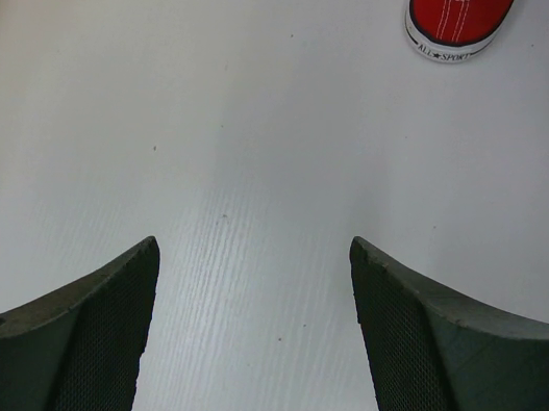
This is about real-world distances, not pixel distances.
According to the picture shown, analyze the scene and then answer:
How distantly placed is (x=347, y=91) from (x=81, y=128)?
226mm

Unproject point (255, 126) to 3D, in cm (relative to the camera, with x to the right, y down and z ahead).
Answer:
(-1.5, -6.2, 31.6)

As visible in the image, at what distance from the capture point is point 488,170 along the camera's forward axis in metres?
0.283

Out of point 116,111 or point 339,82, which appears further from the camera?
point 116,111

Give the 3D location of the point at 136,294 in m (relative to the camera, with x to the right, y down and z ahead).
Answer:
(-0.041, 0.027, 0.122)

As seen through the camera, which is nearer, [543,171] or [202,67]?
[543,171]

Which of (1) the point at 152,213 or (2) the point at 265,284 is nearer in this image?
(2) the point at 265,284

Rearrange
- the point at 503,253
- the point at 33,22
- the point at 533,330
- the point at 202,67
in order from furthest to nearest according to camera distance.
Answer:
the point at 33,22 > the point at 202,67 > the point at 503,253 > the point at 533,330

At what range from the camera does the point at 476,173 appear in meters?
0.284

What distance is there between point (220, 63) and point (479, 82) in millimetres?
196

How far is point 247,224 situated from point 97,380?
21.8cm

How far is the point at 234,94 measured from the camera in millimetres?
323

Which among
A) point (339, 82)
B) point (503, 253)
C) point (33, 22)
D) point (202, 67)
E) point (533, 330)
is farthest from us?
point (33, 22)

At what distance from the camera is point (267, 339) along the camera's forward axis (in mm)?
294

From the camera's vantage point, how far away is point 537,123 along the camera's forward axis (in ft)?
0.923

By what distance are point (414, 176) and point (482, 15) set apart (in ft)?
0.358

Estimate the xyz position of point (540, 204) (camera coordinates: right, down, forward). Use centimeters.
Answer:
(17.5, -0.1, 27.4)

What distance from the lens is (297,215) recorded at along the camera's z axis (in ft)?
0.989

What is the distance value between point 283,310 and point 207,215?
91 mm

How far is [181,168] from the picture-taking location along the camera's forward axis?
1.058ft

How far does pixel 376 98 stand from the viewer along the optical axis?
302 mm

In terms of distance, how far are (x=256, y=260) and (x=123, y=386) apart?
195 mm

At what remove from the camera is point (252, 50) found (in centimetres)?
32.5
